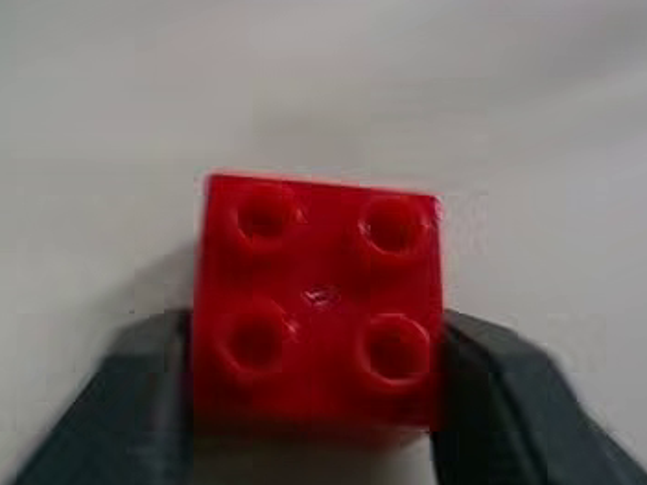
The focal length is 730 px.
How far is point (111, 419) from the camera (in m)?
0.074
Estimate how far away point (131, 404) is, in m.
0.076
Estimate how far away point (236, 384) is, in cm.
9.4
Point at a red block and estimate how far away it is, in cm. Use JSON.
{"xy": [316, 316], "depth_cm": 9.5}
